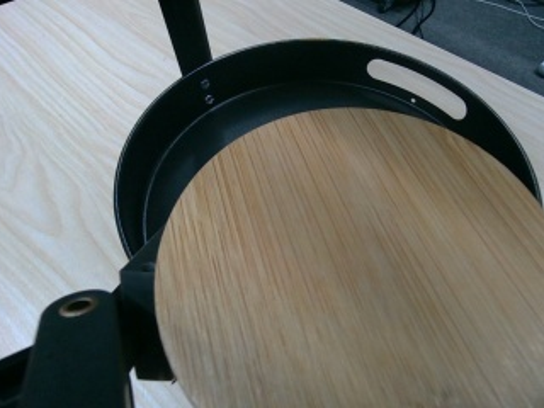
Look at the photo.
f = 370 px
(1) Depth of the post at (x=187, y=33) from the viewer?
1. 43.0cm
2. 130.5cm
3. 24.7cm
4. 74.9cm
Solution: 3
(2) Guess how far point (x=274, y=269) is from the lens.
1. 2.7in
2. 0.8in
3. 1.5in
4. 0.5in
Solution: 1
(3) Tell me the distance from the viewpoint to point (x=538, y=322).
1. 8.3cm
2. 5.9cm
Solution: 2
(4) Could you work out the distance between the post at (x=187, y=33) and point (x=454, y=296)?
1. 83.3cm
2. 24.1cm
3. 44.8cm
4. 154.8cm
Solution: 2
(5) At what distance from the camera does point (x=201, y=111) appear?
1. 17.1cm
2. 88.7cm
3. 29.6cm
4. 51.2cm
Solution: 3
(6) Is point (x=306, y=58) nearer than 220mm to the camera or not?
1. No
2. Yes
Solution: 1
